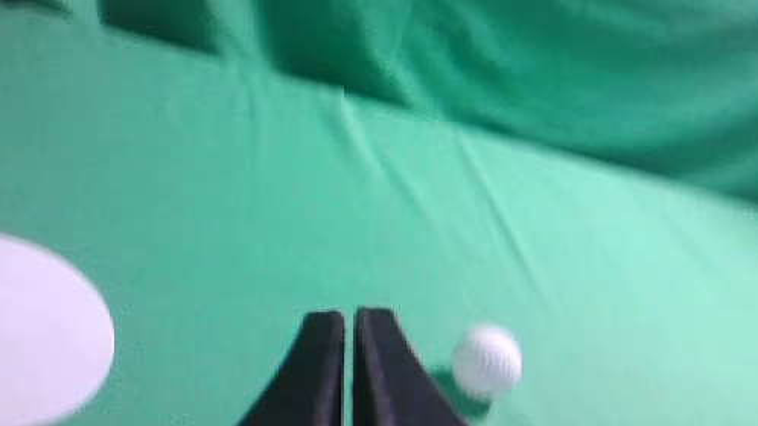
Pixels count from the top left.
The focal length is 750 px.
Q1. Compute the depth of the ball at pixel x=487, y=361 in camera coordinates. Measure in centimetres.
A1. 42.7cm

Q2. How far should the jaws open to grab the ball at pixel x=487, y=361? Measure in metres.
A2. 0.039m

